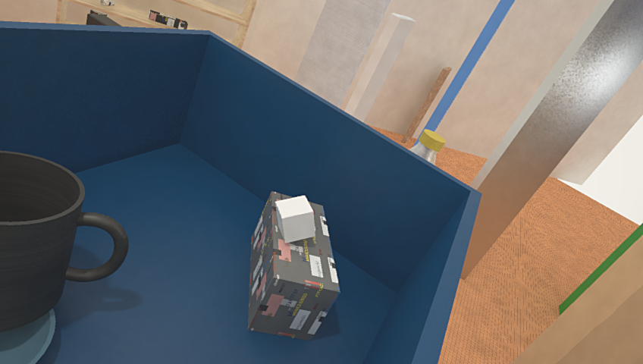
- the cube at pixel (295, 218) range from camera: 38.1 centimeters.
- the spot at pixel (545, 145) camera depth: 159.8 centimeters.
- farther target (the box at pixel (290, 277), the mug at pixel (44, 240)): The box.
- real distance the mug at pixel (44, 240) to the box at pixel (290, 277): 18.6 centimeters.
